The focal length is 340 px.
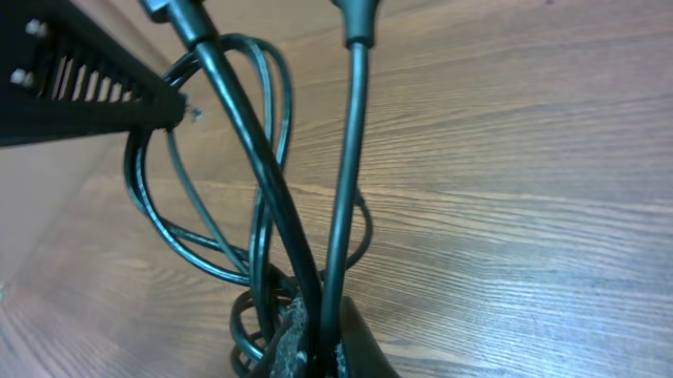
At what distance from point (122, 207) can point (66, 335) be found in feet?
0.825

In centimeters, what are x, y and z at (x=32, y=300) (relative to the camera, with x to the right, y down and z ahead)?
(-61.1, 23.0, 68.6)

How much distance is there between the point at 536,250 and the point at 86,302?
2.278 feet

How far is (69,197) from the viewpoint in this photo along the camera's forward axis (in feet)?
2.828

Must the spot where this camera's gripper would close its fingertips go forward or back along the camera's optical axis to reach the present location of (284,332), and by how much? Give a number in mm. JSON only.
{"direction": "back", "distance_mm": 25}

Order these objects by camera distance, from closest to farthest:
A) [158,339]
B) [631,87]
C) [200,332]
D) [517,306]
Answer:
[517,306]
[631,87]
[200,332]
[158,339]

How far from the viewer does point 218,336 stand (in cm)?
42.1

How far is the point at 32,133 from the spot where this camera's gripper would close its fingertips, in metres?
0.135

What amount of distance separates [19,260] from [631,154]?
1.122m

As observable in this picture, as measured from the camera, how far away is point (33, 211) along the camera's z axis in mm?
800

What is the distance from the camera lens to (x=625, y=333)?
0.250 m

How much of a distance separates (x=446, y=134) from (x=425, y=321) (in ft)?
0.731

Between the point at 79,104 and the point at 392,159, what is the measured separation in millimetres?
350

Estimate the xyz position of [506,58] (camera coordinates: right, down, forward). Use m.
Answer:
(0.224, -0.168, 0.440)

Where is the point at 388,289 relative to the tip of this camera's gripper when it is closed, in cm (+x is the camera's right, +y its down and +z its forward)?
(5.7, 7.0, 25.8)

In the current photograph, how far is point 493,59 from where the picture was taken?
17.69 inches

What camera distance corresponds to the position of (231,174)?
588 mm

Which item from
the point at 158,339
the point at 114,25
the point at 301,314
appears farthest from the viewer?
the point at 114,25

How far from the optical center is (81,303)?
599mm

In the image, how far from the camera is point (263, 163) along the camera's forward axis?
0.078 meters

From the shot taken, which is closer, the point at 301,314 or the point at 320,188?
the point at 301,314

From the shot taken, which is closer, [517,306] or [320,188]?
[517,306]

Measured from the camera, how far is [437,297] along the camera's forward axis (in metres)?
0.325

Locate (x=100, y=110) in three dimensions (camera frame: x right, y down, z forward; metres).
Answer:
(-0.101, -0.033, 0.146)

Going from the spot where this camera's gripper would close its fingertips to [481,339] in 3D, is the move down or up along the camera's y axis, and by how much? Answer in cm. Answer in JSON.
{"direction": "down", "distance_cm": 9.6}

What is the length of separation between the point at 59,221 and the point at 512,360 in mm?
990
